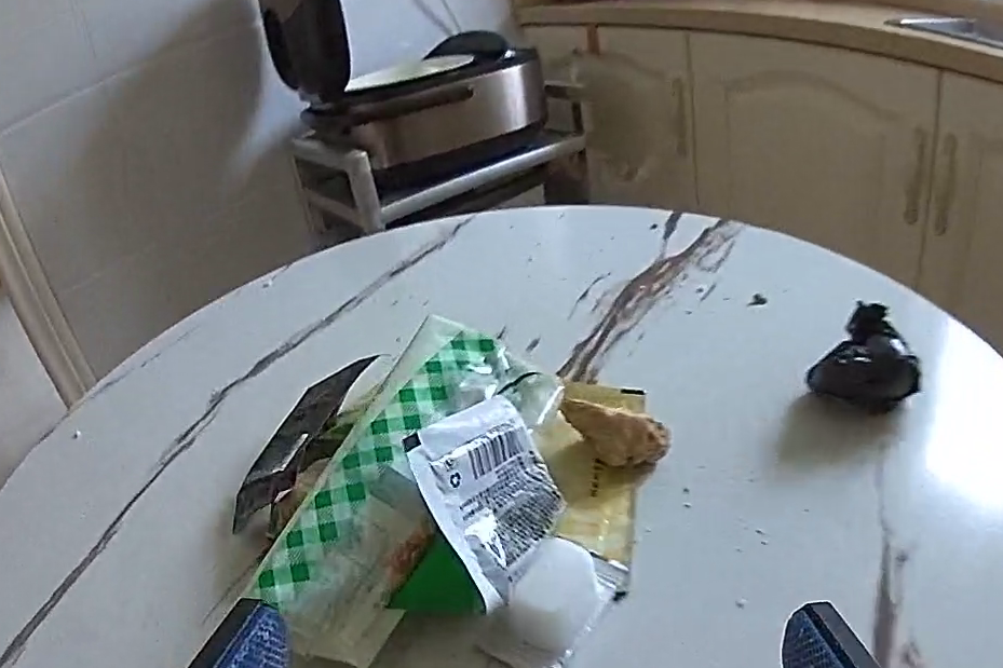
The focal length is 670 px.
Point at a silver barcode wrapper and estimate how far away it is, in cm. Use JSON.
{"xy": [495, 490], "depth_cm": 20.1}
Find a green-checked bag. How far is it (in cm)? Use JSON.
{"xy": [376, 490], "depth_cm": 20.1}
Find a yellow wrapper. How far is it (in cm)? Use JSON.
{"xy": [597, 506], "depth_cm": 24.0}
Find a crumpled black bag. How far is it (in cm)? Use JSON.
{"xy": [862, 371], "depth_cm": 24.3}
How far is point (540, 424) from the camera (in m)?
0.238
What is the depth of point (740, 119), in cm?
91.0
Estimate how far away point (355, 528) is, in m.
0.196
